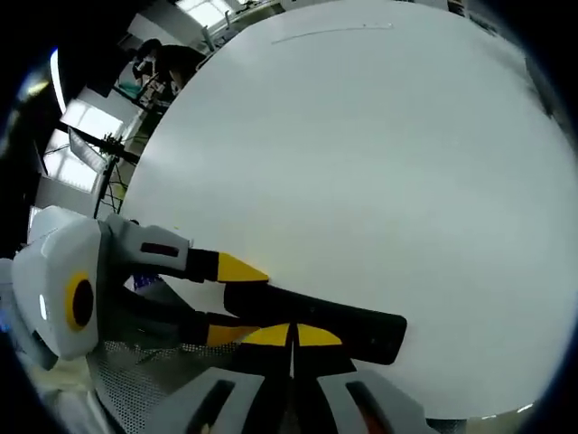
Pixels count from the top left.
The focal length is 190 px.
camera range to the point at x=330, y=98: 7.2 inches
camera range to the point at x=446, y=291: 4.0 inches
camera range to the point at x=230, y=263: 5.2 inches
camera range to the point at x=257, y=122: 8.8 inches
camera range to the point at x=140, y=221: 13.4 inches
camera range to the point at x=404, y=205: 5.1 inches
